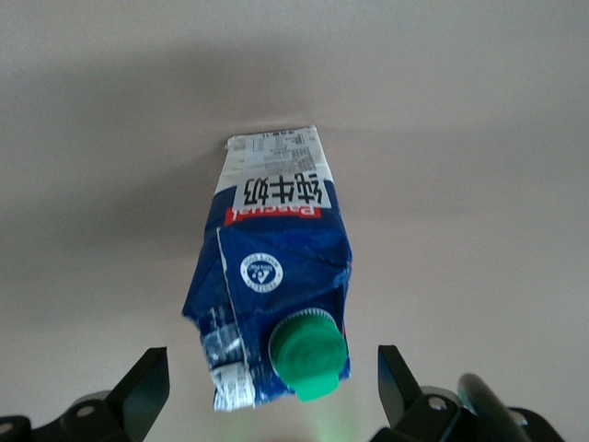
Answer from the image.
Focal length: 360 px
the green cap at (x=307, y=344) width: 3.0 cm
